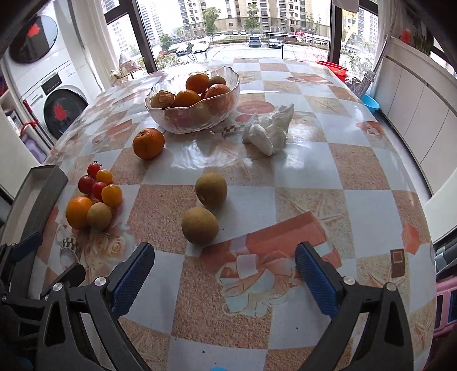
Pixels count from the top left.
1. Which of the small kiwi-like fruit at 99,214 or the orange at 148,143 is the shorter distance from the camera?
The small kiwi-like fruit
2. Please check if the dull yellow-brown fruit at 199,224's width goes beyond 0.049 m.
No
